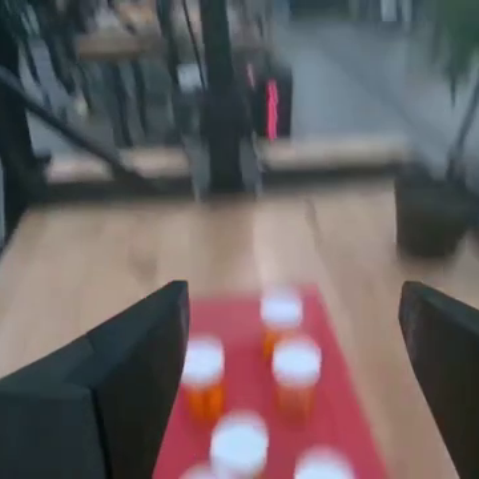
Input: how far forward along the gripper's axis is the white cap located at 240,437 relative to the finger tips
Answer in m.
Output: Roughly 0.148 metres
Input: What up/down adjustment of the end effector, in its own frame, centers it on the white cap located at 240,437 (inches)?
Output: Down by 7.6 inches
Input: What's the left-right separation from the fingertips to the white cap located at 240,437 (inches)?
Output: Left by 0.7 inches
